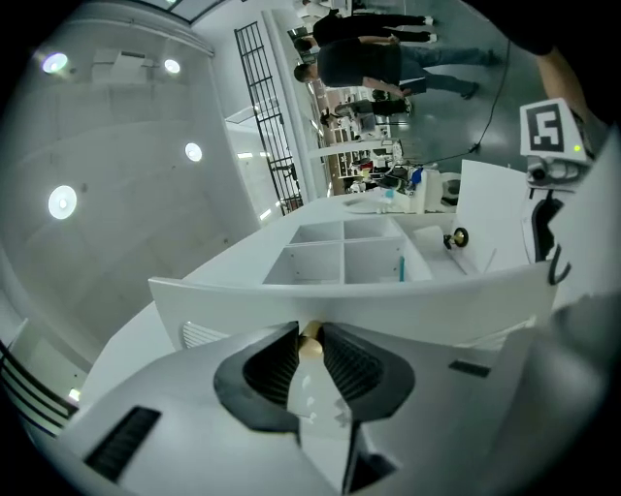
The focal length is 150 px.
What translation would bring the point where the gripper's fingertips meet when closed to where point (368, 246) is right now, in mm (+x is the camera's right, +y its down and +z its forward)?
(284, -71, 592)

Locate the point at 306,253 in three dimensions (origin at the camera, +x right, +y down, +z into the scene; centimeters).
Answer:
(-2.0, 1.8, 79.6)

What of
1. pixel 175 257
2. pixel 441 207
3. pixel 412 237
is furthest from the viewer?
pixel 175 257

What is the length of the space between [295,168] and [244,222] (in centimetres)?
289.2

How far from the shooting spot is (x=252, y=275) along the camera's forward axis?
3.560 ft

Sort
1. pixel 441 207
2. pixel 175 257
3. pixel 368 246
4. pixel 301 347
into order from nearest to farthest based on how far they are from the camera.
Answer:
1. pixel 301 347
2. pixel 368 246
3. pixel 441 207
4. pixel 175 257

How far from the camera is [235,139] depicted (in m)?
4.35

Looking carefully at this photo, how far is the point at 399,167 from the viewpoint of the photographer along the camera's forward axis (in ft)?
4.71

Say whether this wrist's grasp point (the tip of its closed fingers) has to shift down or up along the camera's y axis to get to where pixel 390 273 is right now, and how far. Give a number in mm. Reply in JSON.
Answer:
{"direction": "down", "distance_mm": 81}

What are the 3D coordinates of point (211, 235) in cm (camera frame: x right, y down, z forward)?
(-343.4, -49.5, 452.4)

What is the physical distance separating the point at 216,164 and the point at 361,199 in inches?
202.69

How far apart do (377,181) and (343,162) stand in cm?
508.5

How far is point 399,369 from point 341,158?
7.04m

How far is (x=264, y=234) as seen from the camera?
1815mm

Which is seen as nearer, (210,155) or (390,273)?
(390,273)

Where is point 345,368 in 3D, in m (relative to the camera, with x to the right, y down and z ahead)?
(0.023, 0.075, 0.076)

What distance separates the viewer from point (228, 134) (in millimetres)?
4139

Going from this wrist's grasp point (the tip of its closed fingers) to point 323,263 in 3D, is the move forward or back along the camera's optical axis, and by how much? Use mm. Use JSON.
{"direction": "forward", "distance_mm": 698}

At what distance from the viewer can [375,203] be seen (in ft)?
5.90

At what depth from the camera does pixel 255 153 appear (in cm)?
500.0

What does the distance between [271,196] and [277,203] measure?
0.50 metres

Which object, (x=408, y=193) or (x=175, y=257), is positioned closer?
(x=408, y=193)

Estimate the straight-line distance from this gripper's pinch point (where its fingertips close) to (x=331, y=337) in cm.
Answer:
2.0

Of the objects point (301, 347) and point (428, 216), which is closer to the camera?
point (301, 347)

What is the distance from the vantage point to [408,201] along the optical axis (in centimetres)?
139.4

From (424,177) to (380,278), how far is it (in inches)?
45.83

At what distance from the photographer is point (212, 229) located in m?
4.58
